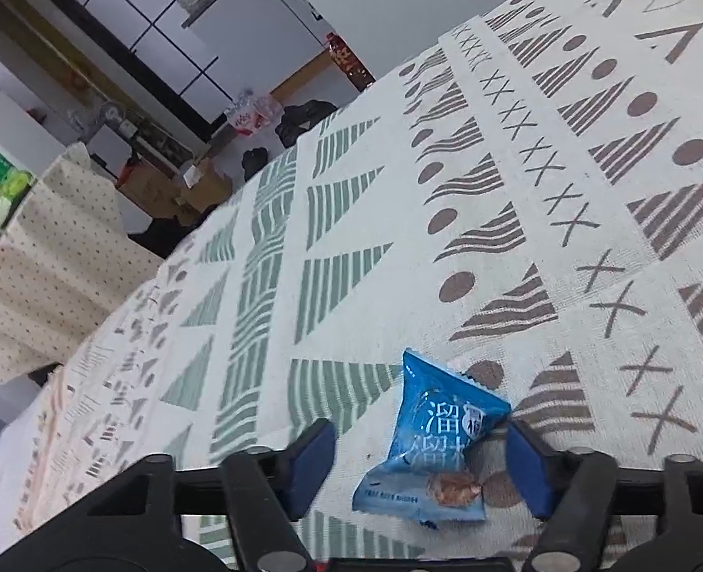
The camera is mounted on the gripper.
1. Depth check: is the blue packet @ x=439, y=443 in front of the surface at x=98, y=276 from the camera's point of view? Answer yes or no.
Yes.
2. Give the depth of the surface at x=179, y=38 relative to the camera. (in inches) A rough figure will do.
106 inches.
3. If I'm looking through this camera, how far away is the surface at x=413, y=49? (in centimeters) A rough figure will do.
128 centimeters.
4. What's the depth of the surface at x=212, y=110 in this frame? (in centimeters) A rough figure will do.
311 centimeters.
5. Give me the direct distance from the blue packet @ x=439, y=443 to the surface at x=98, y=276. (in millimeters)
936 millimeters.
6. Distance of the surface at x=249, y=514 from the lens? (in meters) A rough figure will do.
0.07 meters.
